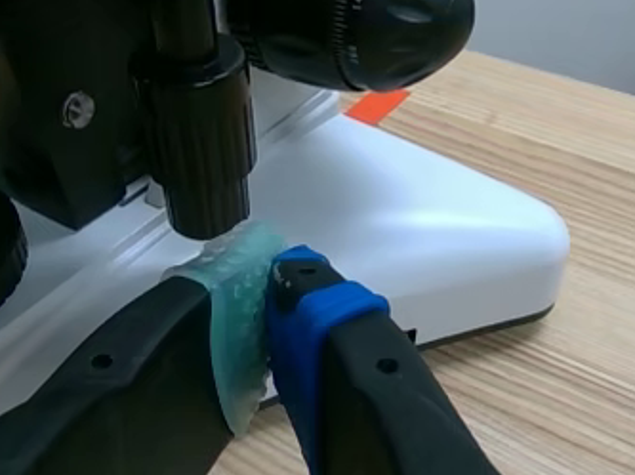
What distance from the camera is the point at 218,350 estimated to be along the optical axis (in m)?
0.11

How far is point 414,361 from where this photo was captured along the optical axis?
92 mm

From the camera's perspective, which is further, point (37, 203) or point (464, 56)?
point (464, 56)

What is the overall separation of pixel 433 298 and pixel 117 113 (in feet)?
0.38

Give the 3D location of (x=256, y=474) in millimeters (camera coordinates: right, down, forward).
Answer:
(-19, 76, 236)

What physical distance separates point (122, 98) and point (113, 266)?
1.84 inches

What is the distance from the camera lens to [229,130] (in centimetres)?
17.4

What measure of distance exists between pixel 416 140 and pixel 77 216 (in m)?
0.21

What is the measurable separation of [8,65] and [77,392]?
0.12 meters

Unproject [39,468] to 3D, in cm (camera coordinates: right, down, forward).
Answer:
(-2.7, 2.2, 7.2)

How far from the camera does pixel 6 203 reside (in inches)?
8.29

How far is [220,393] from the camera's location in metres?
0.12

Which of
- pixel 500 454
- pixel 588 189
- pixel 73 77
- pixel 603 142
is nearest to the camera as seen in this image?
pixel 73 77

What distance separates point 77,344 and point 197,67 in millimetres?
83

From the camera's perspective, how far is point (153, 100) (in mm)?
167

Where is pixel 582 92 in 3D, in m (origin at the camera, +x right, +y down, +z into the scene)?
(0.147, -0.080, 0.412)

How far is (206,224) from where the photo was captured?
188mm

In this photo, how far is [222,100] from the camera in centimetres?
16.8

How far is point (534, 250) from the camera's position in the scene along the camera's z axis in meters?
0.26

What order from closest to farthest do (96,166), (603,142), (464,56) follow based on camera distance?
(96,166) → (603,142) → (464,56)

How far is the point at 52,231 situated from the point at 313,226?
0.265ft

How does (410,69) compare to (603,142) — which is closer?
(410,69)
